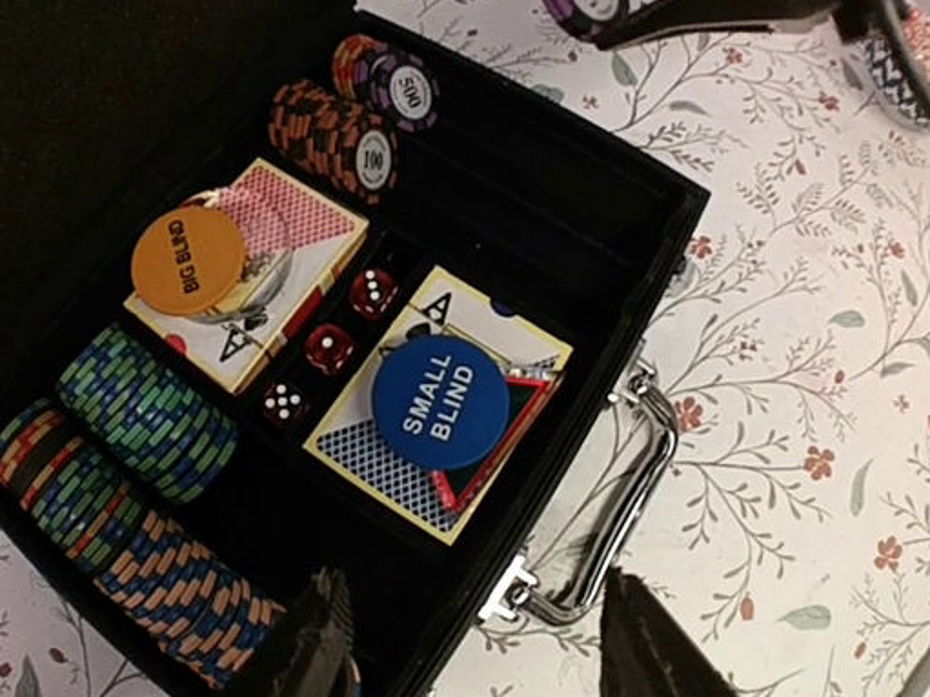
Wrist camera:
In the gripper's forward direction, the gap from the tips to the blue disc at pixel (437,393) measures eleven centimetres.
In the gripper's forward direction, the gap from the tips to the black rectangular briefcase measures seventeen centimetres.
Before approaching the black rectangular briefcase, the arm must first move fifteen centimetres left and ten centimetres up.
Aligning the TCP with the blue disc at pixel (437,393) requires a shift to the left.
